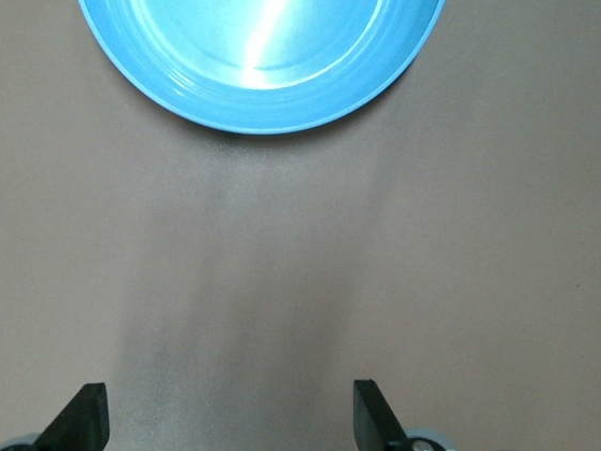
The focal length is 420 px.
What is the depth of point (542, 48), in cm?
23.8
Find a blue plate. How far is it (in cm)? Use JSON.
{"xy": [238, 53], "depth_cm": 23.5}
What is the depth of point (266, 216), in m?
0.248
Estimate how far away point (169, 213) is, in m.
0.248
